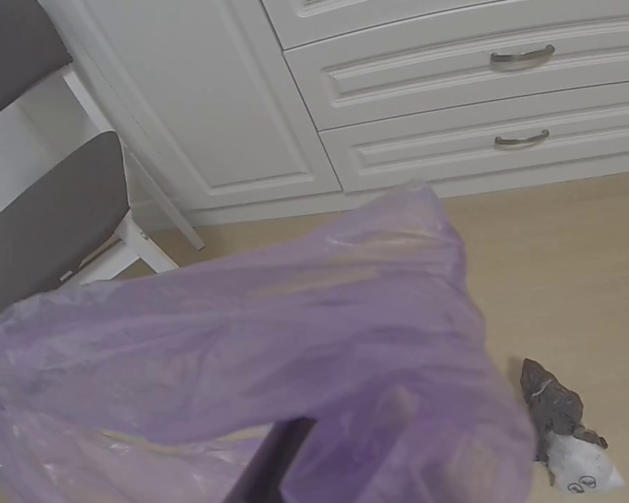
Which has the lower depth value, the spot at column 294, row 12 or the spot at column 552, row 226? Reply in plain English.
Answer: It's the spot at column 294, row 12.
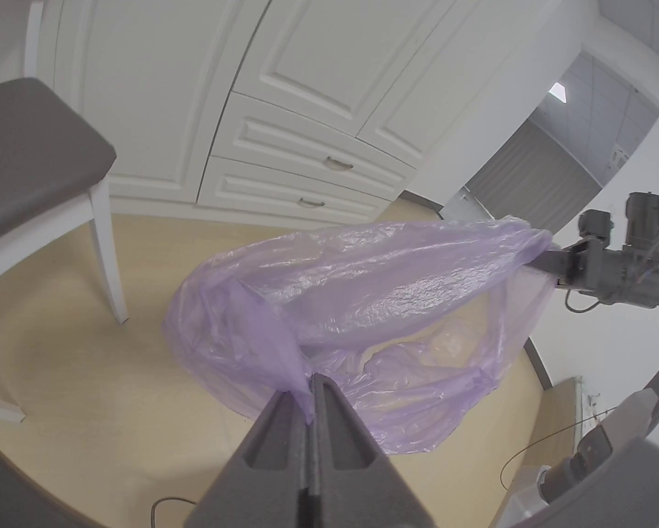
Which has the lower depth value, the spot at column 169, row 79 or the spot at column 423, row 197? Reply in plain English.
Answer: It's the spot at column 169, row 79.
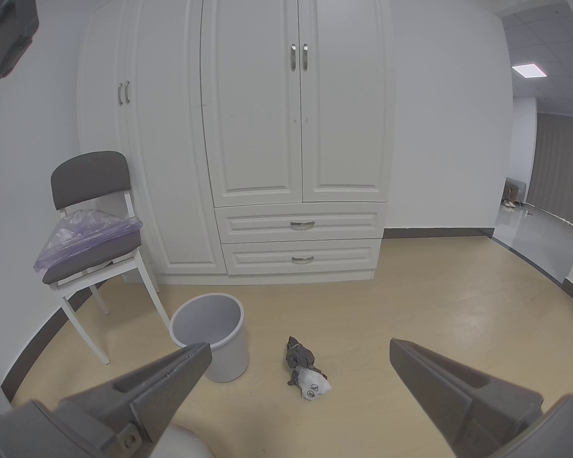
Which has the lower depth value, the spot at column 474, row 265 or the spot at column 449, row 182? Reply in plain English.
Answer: It's the spot at column 474, row 265.
